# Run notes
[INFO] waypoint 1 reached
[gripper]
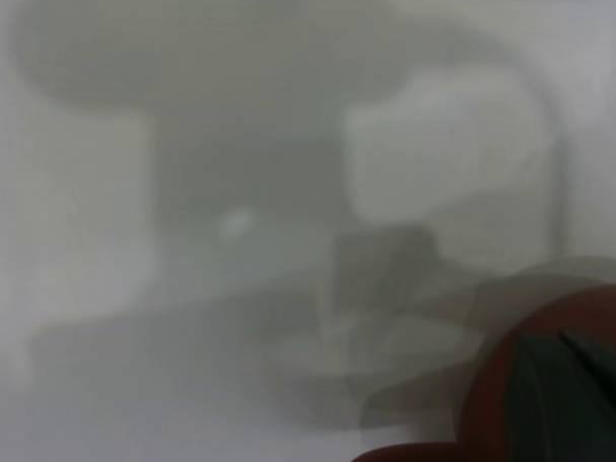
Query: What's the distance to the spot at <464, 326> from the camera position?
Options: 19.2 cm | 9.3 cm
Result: 19.2 cm
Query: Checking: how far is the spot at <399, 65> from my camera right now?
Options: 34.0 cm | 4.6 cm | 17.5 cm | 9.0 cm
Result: 17.5 cm
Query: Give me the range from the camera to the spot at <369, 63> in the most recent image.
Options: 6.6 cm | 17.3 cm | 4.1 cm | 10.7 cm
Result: 17.3 cm
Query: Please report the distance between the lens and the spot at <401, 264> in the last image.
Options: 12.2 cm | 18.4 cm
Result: 18.4 cm
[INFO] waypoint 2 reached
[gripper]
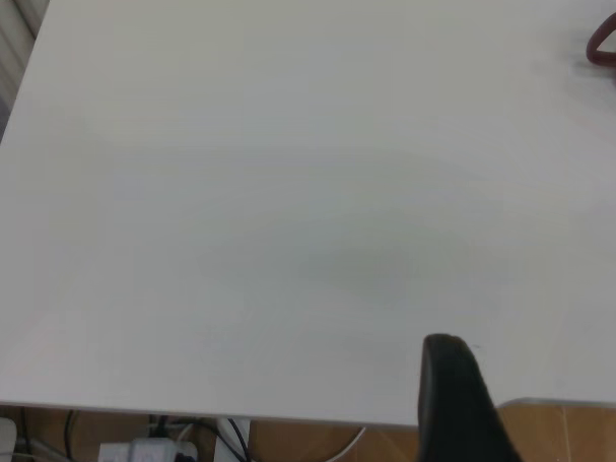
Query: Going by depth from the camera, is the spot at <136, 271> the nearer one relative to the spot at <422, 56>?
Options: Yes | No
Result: Yes
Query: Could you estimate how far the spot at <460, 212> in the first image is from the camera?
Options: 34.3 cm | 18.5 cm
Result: 18.5 cm
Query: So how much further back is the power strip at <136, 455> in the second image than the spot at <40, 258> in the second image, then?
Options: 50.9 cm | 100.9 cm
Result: 50.9 cm
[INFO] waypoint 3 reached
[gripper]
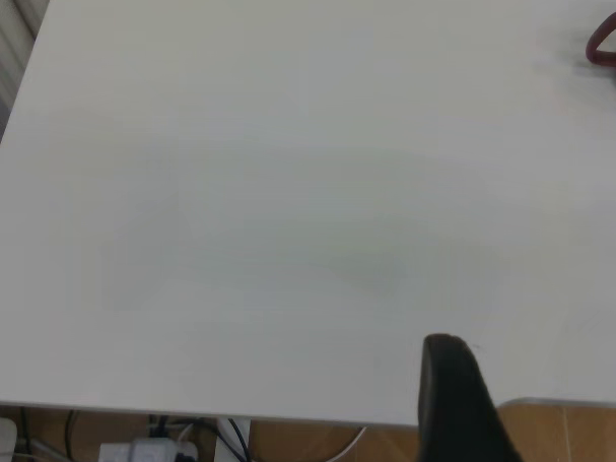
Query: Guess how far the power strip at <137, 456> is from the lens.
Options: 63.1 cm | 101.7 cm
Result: 101.7 cm
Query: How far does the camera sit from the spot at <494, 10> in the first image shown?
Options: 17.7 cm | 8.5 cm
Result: 17.7 cm
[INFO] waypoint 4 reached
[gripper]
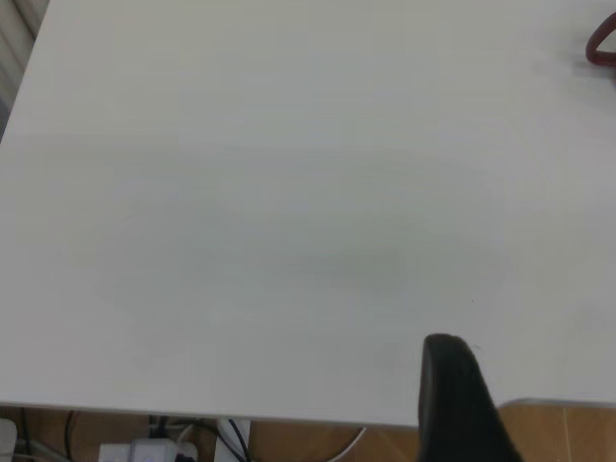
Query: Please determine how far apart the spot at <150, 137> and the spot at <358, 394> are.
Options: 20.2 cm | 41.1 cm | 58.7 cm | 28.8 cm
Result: 28.8 cm
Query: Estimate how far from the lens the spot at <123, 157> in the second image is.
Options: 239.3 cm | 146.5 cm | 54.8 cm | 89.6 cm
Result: 54.8 cm
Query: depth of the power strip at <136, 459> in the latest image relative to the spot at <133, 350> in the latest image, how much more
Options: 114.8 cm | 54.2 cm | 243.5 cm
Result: 54.2 cm
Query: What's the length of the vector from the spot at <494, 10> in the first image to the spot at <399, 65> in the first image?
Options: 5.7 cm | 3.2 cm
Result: 3.2 cm
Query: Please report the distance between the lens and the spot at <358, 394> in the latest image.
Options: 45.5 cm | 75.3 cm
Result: 45.5 cm
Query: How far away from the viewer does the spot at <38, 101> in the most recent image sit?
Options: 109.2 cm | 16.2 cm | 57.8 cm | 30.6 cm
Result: 57.8 cm
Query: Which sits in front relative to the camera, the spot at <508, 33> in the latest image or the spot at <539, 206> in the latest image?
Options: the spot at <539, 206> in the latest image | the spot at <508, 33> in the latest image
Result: the spot at <539, 206> in the latest image
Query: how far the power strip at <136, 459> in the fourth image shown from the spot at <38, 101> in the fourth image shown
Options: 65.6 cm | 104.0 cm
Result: 65.6 cm
